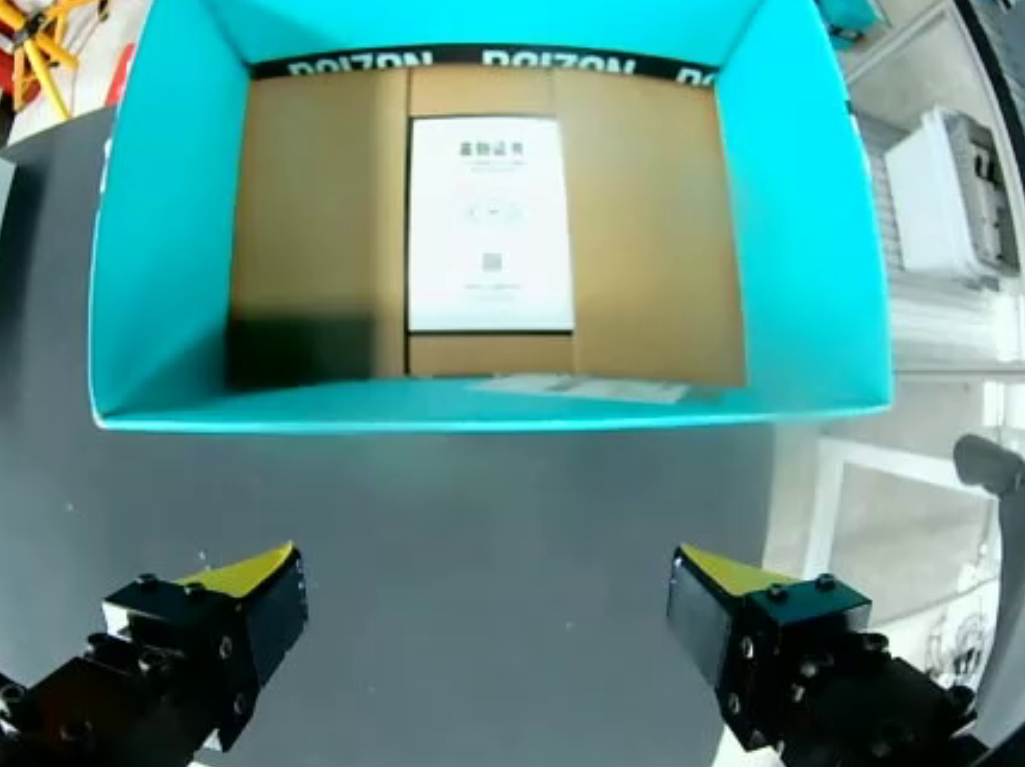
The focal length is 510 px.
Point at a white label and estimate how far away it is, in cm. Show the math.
Location: (490, 221)
Edges: (409, 224), (567, 224)
Size in pixels = 567 − 409 = 158 px
Physical size ≈ 11.3 cm
Depth = focal length × physical size ÷ size in pixels = 510 × 11.3 ÷ 158 = 36.5 cm
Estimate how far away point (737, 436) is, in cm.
35.3
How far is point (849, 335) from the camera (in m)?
0.233
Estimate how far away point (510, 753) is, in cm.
35.6
